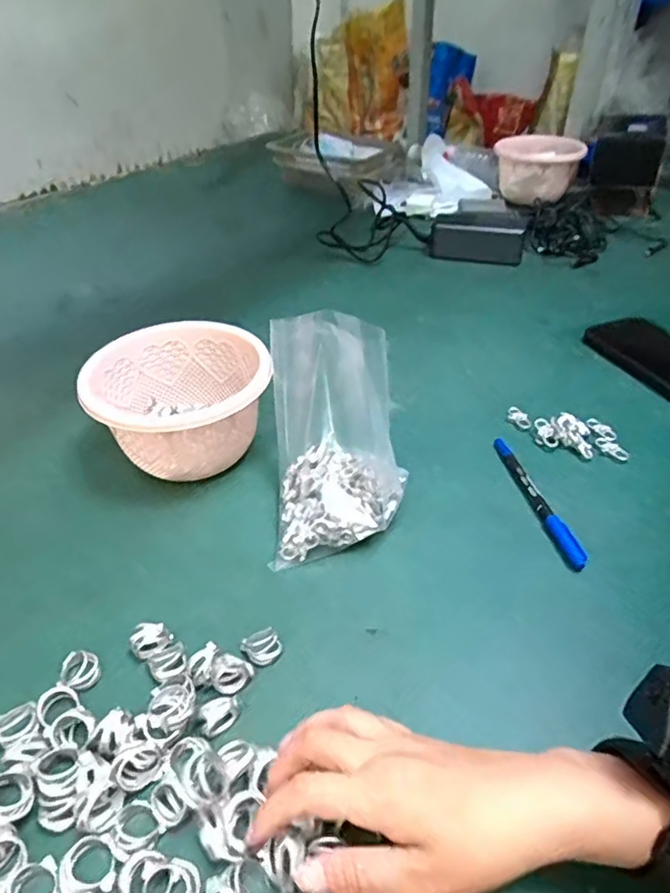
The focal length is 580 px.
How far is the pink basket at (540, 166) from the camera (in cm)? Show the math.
Edge pixels: (494, 151), (587, 151)
Physical span across the line of sight ≈ 16.0 cm
Apparent span = 587 - 494 = 93 px
Distance = focal length × physical span / apparent span = 580 × 16.0 / 93 = 99.8 cm
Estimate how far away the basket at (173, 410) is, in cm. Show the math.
Edge pixels: (75, 382), (271, 381)
Physical span across the line of sight ≈ 16.8 cm
Apparent span = √((271 - 75)² + (382 - 381)²) = 196 px
Distance = focal length × physical span / apparent span = 580 × 16.8 / 196 = 49.7 cm
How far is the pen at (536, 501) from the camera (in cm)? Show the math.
Edge pixels: (495, 439), (582, 570)
Physical span across the line of sight ≈ 12.5 cm
Apparent span = √((582 - 495)² + (570 - 439)²) = 157 px
Distance = focal length × physical span / apparent span = 580 × 12.5 / 157 = 46.2 cm
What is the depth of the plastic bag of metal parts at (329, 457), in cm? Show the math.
Edge pixels: (332, 310), (334, 553)
Physical span across the line of sight ≈ 17.9 cm
Apparent span = √((334 - 332)² + (553 - 310)²) = 243 px
Distance = focal length × physical span / apparent span = 580 × 17.9 / 243 = 42.7 cm
